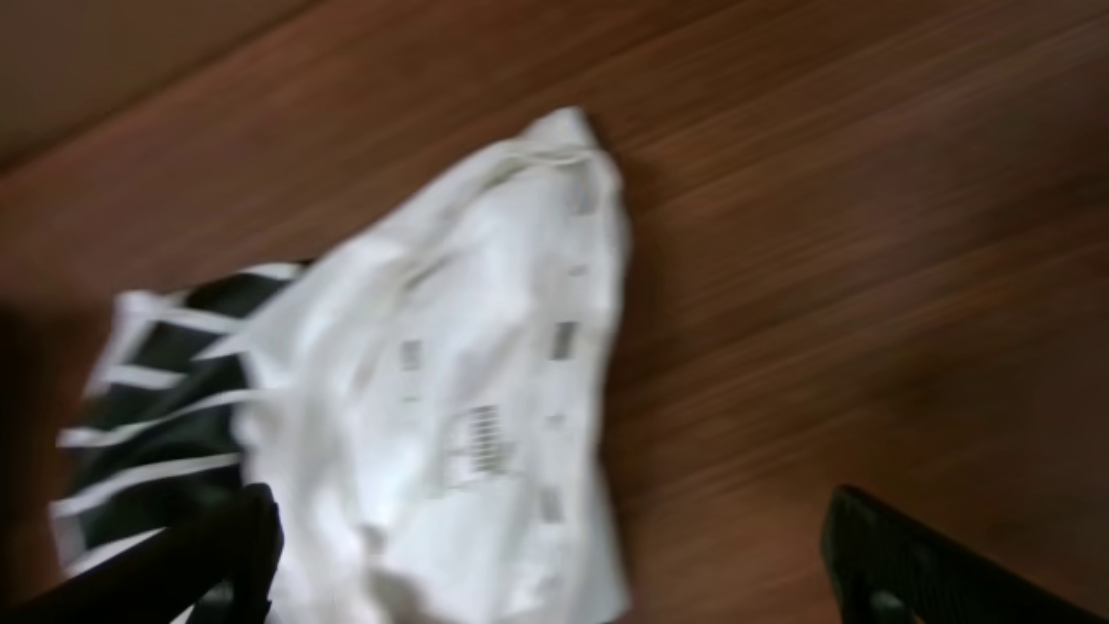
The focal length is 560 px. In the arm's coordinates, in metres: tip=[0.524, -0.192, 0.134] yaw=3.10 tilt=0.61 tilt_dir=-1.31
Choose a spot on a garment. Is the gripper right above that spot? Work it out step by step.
Garment: at (399, 380)
Spot straight below the gripper: (621, 436)
Offset right in the image ≈ -0.083 m
Offset up in the image ≈ 0.022 m
Image right, in the arm's axes = (cos(yaw), sin(yaw)) = (cos(3.10), sin(3.10)) = (-0.999, 0.042)
Image up, in the arm's axes = (-sin(yaw), cos(yaw)) = (-0.042, -0.999)
Move = offset right * image right + offset up * image up = -0.083 * (-0.999, 0.042) + 0.022 * (-0.042, -0.999) = (0.082, -0.025) m
Target = tip + move = (0.524, -0.192) + (0.082, -0.025) = (0.606, -0.217) m
Distance to move = sqrt(0.082^2 + (-0.025)^2) = 0.086 m
Lined up (within 0.02 m)? 0.086 >= 0.02, so no
